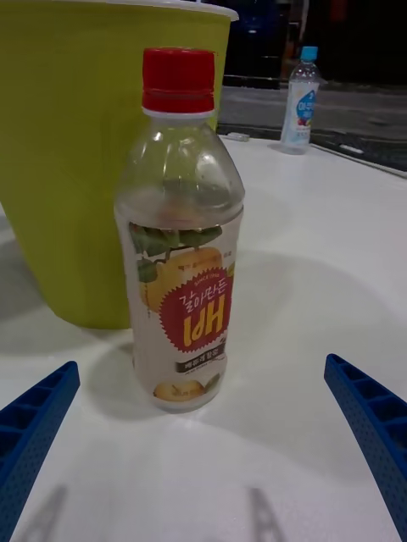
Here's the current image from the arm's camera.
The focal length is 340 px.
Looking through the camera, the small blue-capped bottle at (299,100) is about 681 mm away.
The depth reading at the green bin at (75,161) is 195 mm.
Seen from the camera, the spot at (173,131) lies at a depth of 142 mm.
